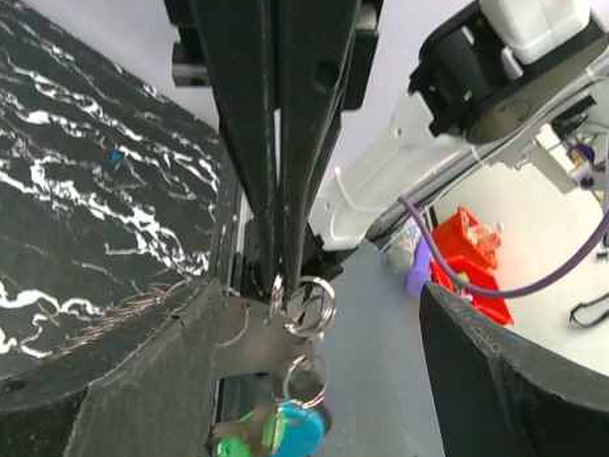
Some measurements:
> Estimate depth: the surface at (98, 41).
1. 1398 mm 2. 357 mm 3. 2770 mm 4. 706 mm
4
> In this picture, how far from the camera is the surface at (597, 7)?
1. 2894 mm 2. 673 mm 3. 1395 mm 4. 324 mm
2
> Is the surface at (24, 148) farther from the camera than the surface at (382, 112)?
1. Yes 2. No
2
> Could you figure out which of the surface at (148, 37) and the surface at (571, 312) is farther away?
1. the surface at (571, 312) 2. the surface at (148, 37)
1
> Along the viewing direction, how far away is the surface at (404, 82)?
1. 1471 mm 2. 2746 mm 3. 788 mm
3
